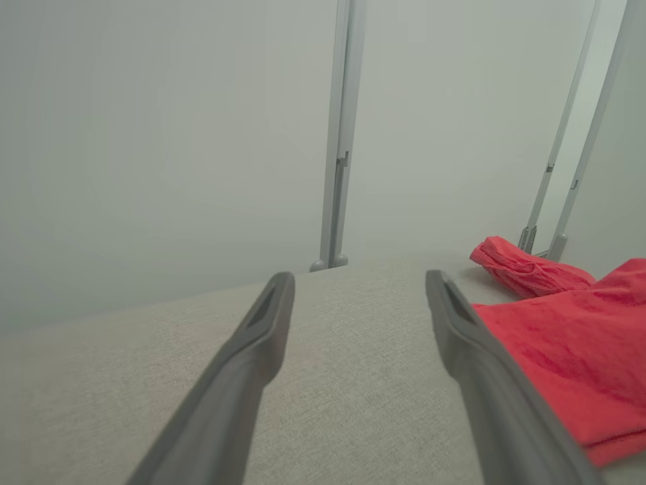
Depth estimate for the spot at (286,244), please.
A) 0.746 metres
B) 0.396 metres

A

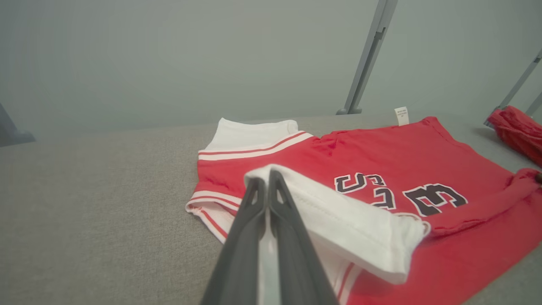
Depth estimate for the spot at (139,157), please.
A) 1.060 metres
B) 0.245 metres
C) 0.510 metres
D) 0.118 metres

B

